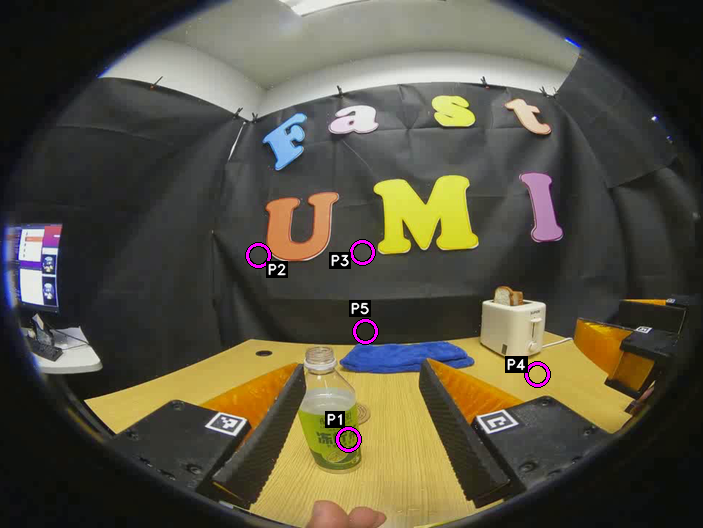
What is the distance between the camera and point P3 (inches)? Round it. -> 30 in
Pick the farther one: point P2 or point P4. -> point P2
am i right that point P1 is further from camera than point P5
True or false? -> false
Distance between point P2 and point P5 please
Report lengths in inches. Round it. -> 20 in
